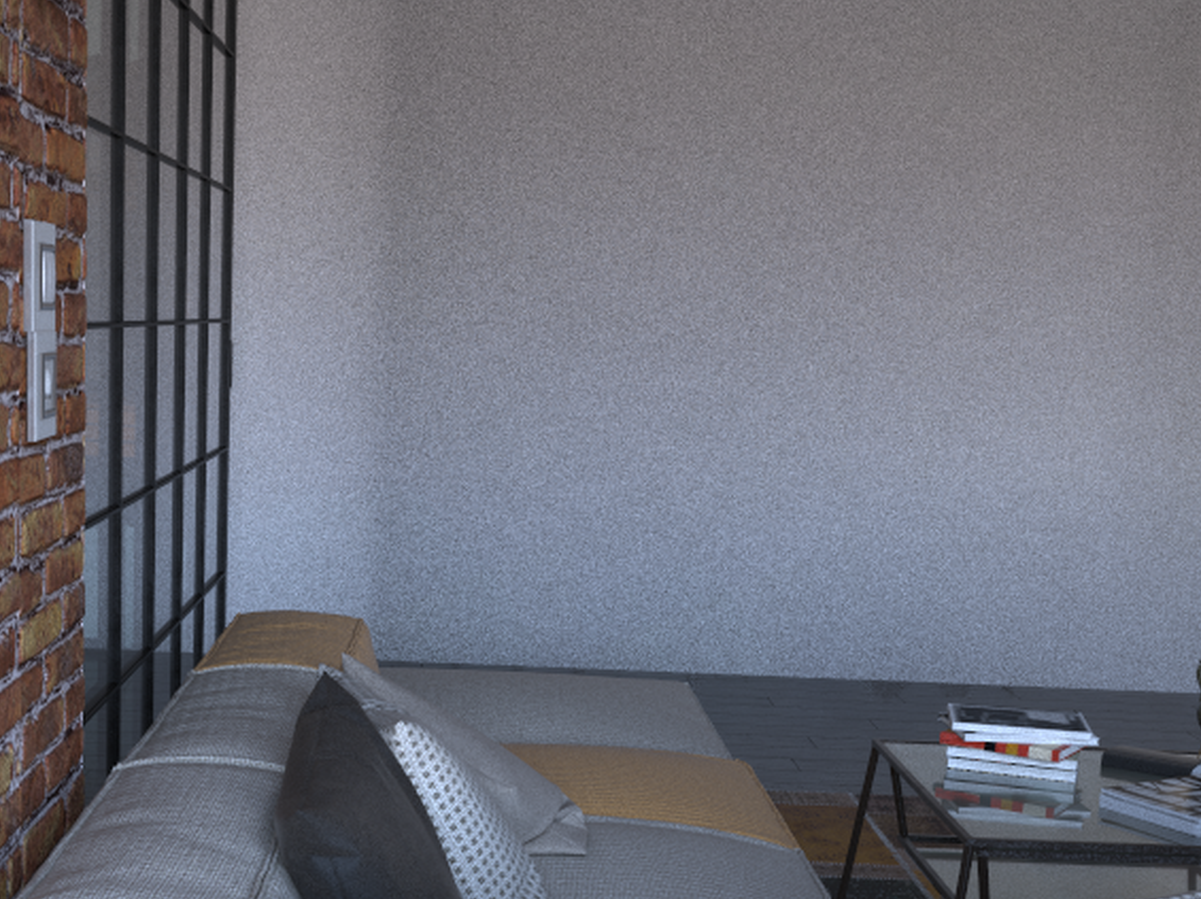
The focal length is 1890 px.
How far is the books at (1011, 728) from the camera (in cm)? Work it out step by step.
Edges: (946, 725), (1095, 735)
True size ≈ 29.9 cm
Size in the image = √((1095 − 946)² + (735 − 725)²) = 149 px
Depth = focal length × true size / size in the image = 1890 × 29.9 / 149 = 379.3 cm
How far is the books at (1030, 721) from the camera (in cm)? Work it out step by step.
Edges: (946, 720), (1091, 730)
True size ≈ 28.9 cm
Size in the image = √((1091 − 946)² + (730 − 720)²) = 145 px
Depth = focal length × true size / size in the image = 1890 × 28.9 / 145 = 376.7 cm
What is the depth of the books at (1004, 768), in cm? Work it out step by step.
Edges: (947, 765), (1077, 772)
True size ≈ 26.2 cm
Size in the image = √((1077 − 947)² + (772 − 765)²) = 130 px
Depth = focal length × true size / size in the image = 1890 × 26.2 / 130 = 380.9 cm
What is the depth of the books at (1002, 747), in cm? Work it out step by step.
Edges: (939, 741), (1076, 755)
True size ≈ 27.3 cm
Size in the image = √((1076 − 939)² + (755 − 741)²) = 138 px
Depth = focal length × true size / size in the image = 1890 × 27.3 / 138 = 373.9 cm
